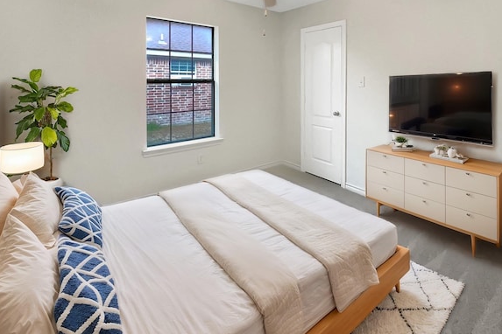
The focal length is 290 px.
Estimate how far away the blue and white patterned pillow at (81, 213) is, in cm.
169.1
